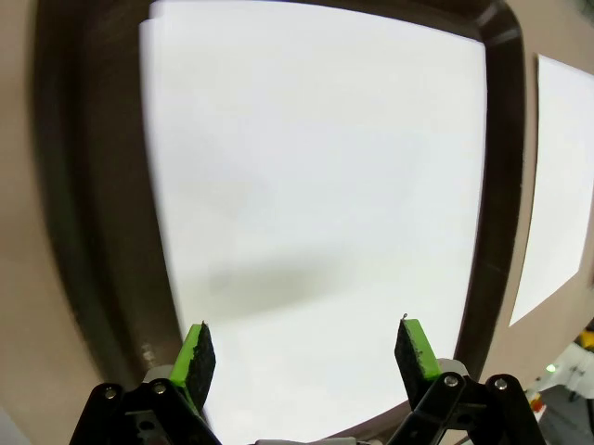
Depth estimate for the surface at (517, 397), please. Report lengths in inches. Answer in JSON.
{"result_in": 3.0}
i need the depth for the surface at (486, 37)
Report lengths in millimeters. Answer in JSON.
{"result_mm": 184}
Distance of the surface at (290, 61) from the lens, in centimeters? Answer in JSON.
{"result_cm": 14.8}
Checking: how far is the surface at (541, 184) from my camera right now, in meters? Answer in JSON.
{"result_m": 0.270}
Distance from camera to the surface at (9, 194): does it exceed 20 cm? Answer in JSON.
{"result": false}
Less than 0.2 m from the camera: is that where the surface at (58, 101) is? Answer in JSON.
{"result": true}
